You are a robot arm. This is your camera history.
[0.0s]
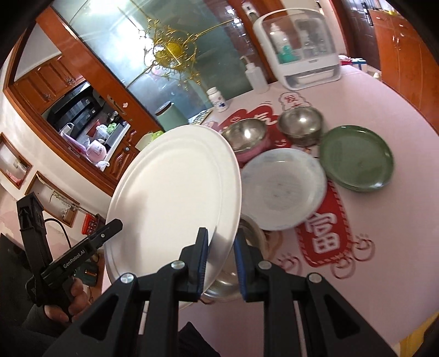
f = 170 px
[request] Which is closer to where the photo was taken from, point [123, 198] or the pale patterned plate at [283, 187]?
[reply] Going with point [123, 198].
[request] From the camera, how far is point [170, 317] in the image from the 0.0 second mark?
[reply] Somewhere near 1.8 inches.
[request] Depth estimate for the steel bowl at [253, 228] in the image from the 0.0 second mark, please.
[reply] About 10.1 inches from the camera.
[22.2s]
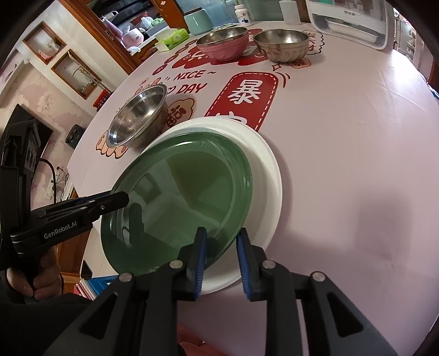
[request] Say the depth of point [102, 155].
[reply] Roughly 13.6 inches.
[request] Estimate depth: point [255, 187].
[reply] The depth is 6.4 inches.
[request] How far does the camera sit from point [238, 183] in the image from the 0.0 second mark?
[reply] 5.0 inches, roughly.
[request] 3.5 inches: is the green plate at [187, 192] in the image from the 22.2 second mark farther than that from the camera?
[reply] yes
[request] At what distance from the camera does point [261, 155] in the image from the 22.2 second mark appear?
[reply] Roughly 6.7 inches from the viewpoint.
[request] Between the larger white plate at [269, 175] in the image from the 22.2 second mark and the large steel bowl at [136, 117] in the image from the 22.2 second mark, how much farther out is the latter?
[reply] Approximately 5.8 inches.
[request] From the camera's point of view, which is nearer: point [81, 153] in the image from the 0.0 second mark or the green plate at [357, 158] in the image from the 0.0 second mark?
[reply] Pretty sure it's the green plate at [357, 158] in the image from the 0.0 second mark.
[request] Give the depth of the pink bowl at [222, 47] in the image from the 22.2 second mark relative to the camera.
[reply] Around 9.9 inches.
